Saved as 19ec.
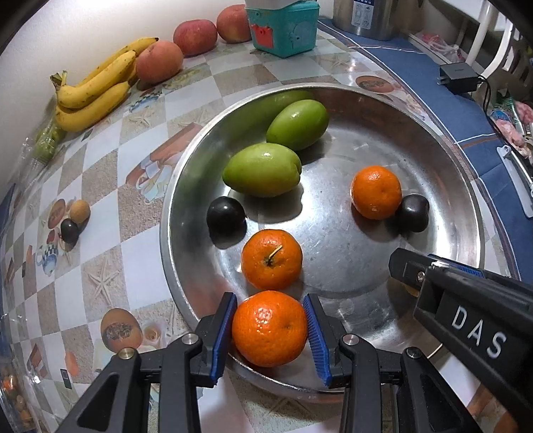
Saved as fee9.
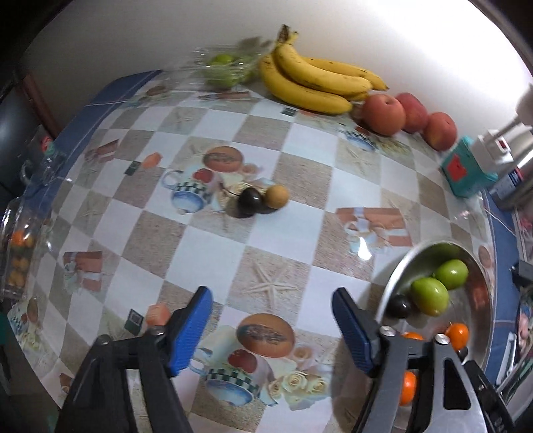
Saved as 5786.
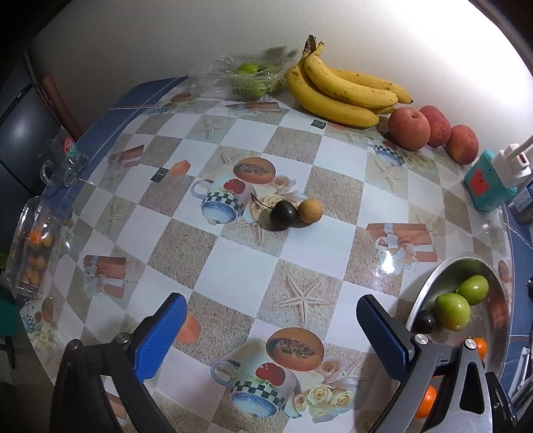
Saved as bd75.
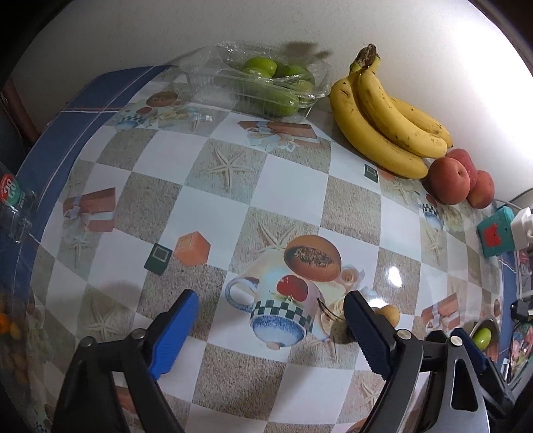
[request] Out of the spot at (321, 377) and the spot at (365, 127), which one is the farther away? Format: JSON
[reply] {"answer": "spot at (365, 127)"}
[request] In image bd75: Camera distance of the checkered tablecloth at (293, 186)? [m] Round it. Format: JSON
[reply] {"answer_m": 0.19}
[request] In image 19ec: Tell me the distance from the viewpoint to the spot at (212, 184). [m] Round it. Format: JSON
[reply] {"answer_m": 0.16}
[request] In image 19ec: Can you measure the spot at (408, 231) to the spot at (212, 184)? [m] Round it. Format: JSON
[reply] {"answer_m": 0.16}
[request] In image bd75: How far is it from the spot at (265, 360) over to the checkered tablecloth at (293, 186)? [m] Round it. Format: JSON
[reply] {"answer_m": 0.16}
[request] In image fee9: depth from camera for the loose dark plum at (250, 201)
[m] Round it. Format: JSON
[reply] {"answer_m": 0.20}
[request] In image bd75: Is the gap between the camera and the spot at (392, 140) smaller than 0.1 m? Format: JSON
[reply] {"answer": false}
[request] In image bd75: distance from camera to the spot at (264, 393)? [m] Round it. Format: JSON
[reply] {"answer_m": 0.13}
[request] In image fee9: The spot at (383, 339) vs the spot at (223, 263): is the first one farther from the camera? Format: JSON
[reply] {"answer": false}
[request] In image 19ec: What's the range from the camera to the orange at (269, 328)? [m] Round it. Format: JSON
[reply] {"answer_m": 0.09}
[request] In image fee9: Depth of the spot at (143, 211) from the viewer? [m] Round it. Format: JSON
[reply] {"answer_m": 0.21}
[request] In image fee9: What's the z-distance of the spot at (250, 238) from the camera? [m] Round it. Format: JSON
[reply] {"answer_m": 0.20}
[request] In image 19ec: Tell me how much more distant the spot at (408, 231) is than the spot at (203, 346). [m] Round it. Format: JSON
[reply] {"answer_m": 0.07}
